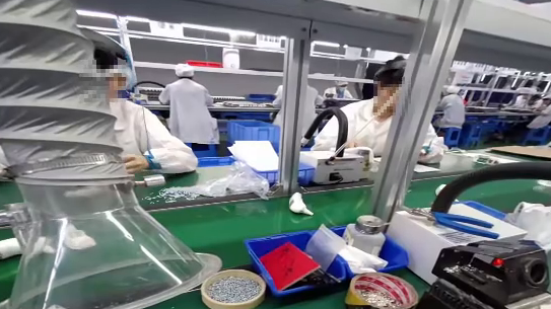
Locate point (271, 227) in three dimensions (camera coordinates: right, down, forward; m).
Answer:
(-0.010, 0.261, 0.840)

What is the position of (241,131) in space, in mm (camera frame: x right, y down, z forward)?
(-360, -304, 3658)

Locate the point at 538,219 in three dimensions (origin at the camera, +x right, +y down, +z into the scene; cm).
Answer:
(42.8, 13.5, 48.3)

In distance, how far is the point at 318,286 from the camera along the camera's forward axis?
0.357m

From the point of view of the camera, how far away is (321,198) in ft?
3.106

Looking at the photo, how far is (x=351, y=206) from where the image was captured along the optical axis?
982 millimetres

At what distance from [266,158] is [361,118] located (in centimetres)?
60.3

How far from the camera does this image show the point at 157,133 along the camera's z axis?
111.6 cm

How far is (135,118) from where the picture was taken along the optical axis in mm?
1108

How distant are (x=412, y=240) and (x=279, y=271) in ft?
0.731

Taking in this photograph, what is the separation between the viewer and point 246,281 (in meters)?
0.404

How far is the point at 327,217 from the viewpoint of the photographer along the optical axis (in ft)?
3.288

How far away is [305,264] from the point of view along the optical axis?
1.275 feet

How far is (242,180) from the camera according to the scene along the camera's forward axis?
855 millimetres
